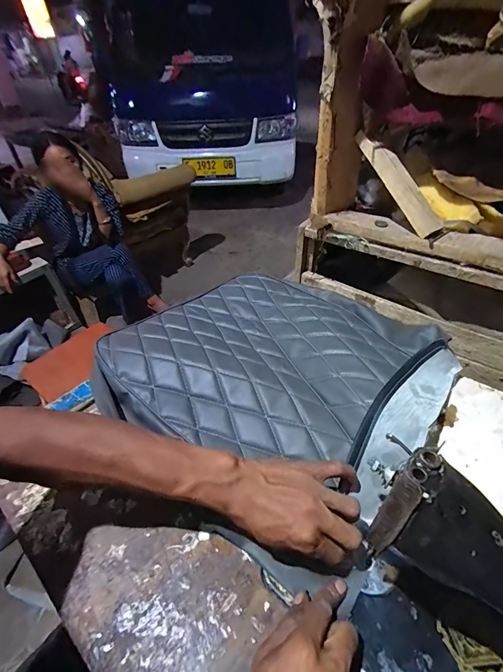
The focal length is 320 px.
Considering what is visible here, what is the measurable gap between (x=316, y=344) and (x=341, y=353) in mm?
52

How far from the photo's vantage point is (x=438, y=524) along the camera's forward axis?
0.210 meters

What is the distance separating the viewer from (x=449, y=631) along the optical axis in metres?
0.300

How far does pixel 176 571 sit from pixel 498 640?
0.312m

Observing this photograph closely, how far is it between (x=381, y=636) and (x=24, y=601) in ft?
3.431

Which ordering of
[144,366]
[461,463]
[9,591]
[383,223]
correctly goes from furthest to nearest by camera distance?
1. [9,591]
2. [383,223]
3. [144,366]
4. [461,463]

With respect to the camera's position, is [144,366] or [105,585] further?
[144,366]

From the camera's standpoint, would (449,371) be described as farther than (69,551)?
Yes

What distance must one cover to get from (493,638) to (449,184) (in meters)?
0.617

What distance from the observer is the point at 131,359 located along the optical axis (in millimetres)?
513

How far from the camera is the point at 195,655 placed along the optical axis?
295 mm

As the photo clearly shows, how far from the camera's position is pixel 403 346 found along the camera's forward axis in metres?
0.577

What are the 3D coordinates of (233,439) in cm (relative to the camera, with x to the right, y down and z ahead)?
(-2.5, 14.6, 45.0)

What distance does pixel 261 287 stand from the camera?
0.727 metres

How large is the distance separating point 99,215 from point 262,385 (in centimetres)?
131.7

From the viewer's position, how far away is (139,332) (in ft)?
1.846

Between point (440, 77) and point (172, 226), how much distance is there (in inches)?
76.11

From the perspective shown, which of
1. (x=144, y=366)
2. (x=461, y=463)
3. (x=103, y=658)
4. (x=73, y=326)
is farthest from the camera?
(x=73, y=326)

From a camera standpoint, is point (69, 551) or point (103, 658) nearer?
point (103, 658)

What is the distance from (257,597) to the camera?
325 mm

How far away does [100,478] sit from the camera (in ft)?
0.984

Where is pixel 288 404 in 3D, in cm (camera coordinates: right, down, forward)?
(5.6, 10.3, 47.7)

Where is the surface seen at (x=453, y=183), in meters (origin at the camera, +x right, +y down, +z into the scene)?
(0.352, -0.265, 0.554)
